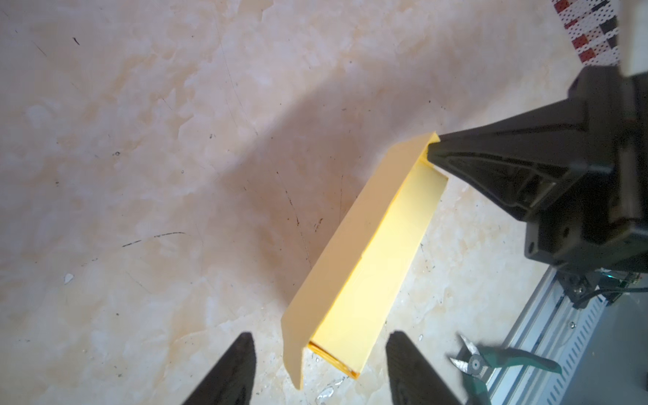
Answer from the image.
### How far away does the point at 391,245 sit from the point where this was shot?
Looks like 169 mm.

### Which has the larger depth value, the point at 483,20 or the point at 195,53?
The point at 483,20.

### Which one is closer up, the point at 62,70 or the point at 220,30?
Closer: the point at 62,70

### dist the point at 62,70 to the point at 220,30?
approx 137 mm

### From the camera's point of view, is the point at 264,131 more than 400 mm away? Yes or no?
No

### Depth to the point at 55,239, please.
It's about 194 mm away.

